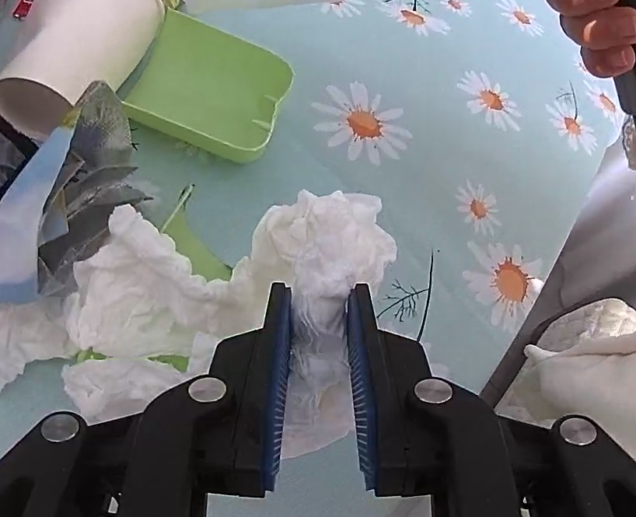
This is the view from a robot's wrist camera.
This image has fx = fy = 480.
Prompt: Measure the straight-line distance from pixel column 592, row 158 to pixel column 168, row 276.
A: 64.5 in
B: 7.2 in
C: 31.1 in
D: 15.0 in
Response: D

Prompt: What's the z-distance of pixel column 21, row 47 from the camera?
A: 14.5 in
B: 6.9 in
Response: B

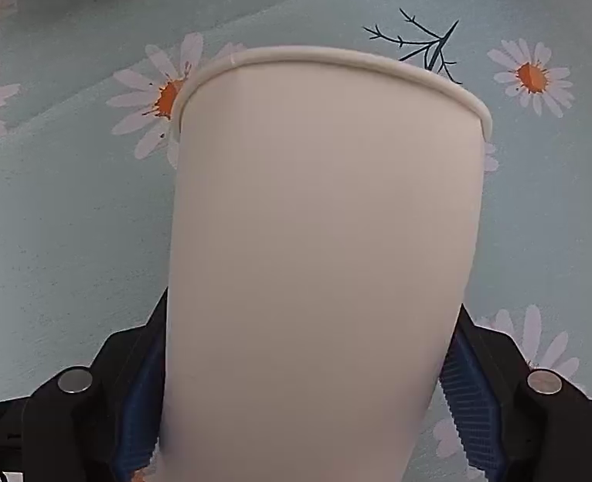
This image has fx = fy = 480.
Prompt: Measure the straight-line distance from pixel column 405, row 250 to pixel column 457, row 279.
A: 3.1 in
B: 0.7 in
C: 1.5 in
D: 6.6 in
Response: B

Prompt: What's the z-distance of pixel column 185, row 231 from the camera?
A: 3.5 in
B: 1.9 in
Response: A

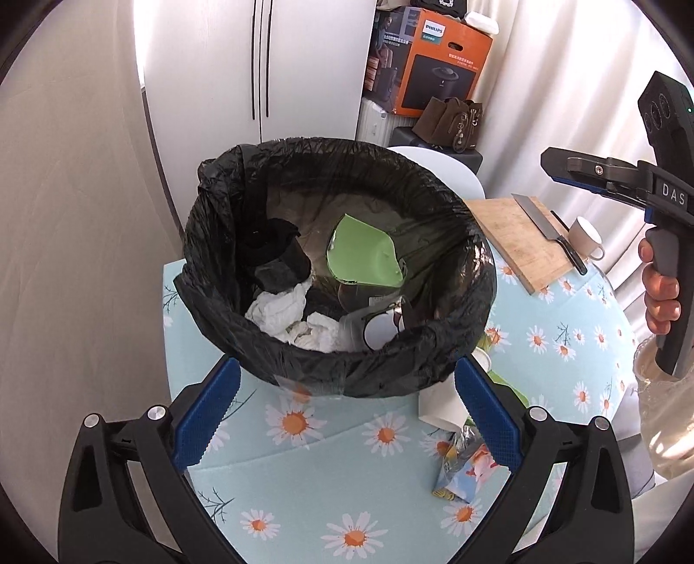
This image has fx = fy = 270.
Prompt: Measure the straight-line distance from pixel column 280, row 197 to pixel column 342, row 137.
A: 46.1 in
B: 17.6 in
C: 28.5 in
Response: A

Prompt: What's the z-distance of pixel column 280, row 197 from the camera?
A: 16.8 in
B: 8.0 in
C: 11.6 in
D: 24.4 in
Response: C

